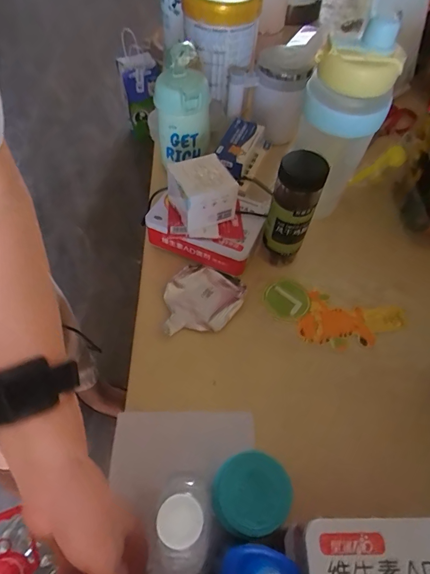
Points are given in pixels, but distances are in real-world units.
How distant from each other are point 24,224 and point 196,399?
0.834 feet

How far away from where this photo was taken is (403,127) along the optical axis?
616 mm

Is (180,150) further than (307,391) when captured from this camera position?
Yes

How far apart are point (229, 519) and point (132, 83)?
1227 mm

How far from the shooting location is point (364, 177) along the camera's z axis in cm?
57.2

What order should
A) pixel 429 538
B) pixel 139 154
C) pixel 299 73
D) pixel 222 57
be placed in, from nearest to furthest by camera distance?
1. pixel 429 538
2. pixel 299 73
3. pixel 222 57
4. pixel 139 154

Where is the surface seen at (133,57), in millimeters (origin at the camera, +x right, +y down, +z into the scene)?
(-248, -697, 1105)

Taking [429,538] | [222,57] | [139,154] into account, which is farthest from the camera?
[139,154]

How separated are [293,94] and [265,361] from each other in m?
0.356

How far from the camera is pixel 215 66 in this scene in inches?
22.80

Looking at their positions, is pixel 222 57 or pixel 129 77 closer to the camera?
pixel 222 57

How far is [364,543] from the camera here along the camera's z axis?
0.788 feet

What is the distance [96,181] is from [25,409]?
1.164 meters

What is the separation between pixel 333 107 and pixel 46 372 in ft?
1.261

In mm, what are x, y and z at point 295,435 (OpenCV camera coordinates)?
(90, 165, 412)

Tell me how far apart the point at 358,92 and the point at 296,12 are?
460mm

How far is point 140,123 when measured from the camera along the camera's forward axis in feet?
3.964

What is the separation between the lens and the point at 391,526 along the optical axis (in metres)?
0.244

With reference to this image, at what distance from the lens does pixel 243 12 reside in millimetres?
519

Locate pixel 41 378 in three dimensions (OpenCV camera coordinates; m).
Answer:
(-0.118, 0.063, 0.251)

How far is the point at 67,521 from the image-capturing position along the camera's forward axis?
247 mm

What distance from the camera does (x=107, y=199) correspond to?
1226 mm

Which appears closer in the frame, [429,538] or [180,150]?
[429,538]
